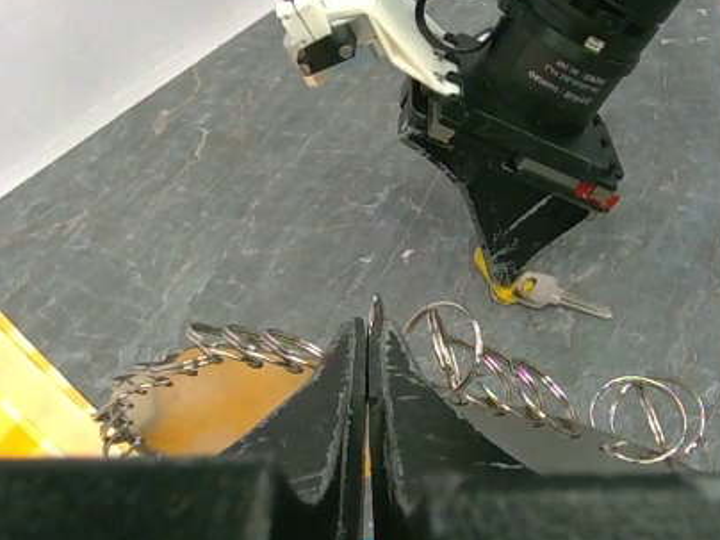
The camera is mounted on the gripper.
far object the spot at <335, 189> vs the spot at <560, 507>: the spot at <335, 189>
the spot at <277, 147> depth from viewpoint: 53.9 cm
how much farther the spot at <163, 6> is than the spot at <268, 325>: 24.1 cm
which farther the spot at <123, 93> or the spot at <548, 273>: the spot at <123, 93>
